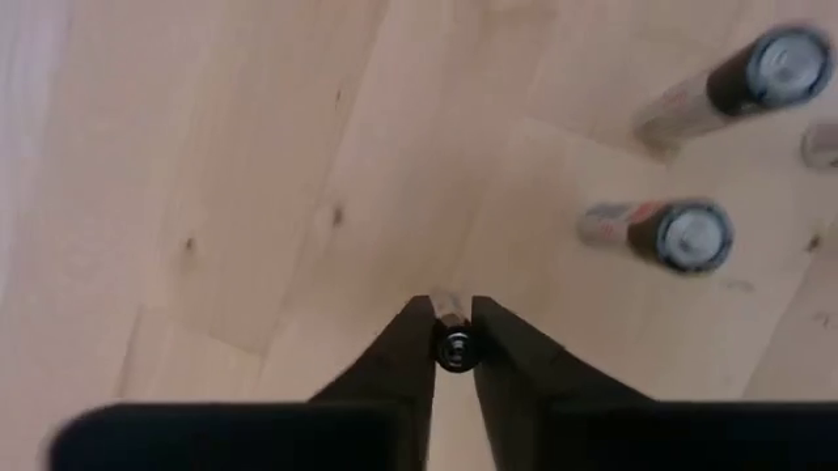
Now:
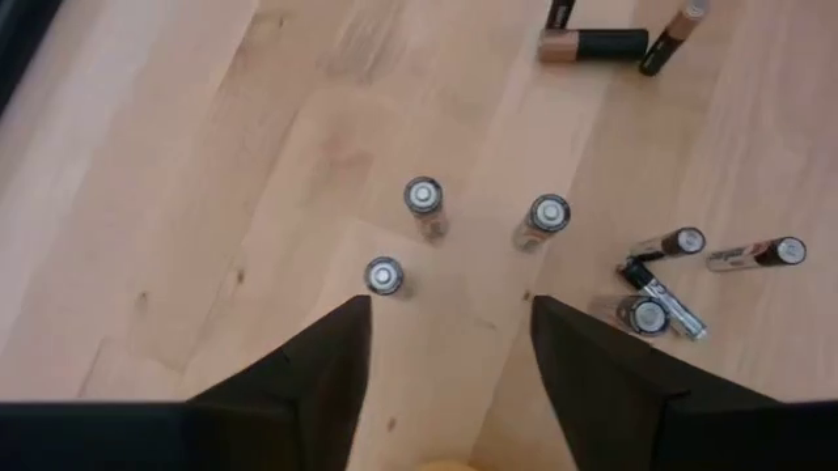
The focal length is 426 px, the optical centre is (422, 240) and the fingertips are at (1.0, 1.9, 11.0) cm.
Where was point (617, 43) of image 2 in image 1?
out of view
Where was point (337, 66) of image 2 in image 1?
out of view
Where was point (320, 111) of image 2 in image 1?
out of view
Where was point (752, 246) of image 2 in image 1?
out of view
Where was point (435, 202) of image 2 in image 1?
[816, 79]
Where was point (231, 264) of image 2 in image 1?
[320, 197]
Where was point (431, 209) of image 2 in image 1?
[805, 96]
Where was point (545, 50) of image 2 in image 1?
out of view
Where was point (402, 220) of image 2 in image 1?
[613, 118]
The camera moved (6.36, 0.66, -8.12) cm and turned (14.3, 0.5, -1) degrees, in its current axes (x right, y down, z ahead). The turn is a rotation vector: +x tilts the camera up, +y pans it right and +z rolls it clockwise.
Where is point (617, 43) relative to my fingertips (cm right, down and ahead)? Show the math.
Match in image 1: out of view, so can't triangulate
Estimated depth ≈ 20.1 cm
Right of the camera = (x - centre x) * depth / focal length = (617 - 422) * 20.1 / 426 = 9.2 cm
Down from the camera = (y - centre y) * depth / focal length = (43 - 240) * 20.1 / 426 = -9.3 cm
Offset = (right, down, depth) - fingertips = (9.2, -9.3, 20.1) - (1.0, 1.9, 11.0) = (8.2, -11.2, 9.1) cm
Is that point where the fingertips would close? no
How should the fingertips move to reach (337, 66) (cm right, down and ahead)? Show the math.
Match in image 1: out of view, so can't triangulate
Estimated depth ≈ 22.5 cm
Right of the camera = (x - centre x) * depth / focal length = (337 - 422) * 22.5 / 426 = -4.5 cm
Down from the camera = (y - centre y) * depth / focal length = (66 - 240) * 22.5 / 426 = -9.2 cm
Offset = (right, down, depth) - fingertips = (-4.5, -9.2, 22.5) - (1.0, 1.9, 11.0) = (-5.5, -11.1, 11.5) cm
Is that point where the fingertips would close? no
